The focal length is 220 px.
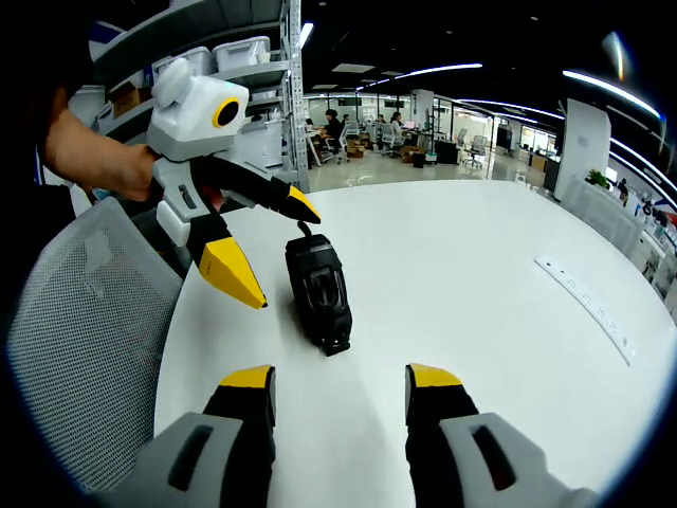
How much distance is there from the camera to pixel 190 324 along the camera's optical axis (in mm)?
226

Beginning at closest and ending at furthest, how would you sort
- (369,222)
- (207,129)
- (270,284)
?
1. (207,129)
2. (270,284)
3. (369,222)

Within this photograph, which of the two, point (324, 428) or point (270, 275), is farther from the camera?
point (270, 275)

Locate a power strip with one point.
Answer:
[588,302]

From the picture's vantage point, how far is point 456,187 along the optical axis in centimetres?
61.7

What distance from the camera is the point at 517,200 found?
562 mm

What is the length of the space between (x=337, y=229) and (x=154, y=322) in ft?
1.113

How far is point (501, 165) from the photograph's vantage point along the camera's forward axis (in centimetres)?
384.5

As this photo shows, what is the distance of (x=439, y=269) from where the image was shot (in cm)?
29.6

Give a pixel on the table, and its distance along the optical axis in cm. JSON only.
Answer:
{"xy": [467, 264], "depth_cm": 30.3}

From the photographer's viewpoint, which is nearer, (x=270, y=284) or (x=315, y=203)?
(x=270, y=284)

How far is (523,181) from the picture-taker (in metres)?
3.203

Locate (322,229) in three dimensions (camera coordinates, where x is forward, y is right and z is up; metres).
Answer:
(0.402, -0.038, 0.058)

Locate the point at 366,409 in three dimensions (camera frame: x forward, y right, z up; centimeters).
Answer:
(15.4, 1.9, -12.1)

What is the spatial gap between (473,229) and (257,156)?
3.438ft

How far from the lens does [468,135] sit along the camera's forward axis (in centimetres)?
451.9

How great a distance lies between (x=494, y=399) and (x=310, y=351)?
0.185m

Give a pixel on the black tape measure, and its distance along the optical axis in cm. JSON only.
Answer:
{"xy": [319, 291], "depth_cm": 18.6}

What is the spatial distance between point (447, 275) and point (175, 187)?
316mm

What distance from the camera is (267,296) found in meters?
0.266
